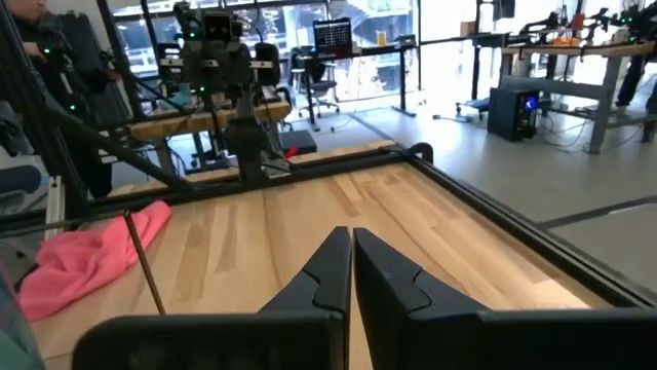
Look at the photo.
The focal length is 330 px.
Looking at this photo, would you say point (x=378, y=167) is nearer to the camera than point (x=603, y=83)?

Yep

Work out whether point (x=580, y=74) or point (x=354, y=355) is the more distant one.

Point (x=580, y=74)

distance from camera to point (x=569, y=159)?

2.90 meters

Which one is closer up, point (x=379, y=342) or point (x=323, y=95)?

Point (x=379, y=342)

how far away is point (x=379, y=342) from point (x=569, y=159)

3.53 meters

